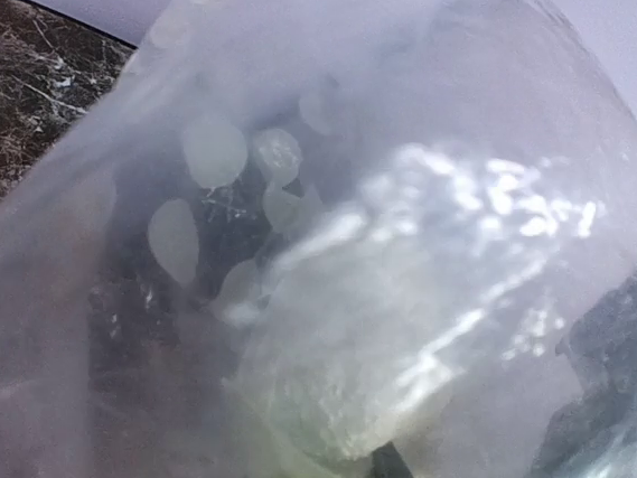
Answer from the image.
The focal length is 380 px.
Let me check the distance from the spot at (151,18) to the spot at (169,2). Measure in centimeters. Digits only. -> 3.2
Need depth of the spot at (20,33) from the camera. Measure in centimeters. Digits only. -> 25.6
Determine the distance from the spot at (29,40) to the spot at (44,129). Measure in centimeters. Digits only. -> 10.9
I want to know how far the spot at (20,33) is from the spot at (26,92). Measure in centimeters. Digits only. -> 7.9
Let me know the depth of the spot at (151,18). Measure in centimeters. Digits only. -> 40.0
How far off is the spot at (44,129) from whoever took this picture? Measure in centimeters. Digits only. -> 26.1
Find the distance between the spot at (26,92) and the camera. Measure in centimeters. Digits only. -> 25.1
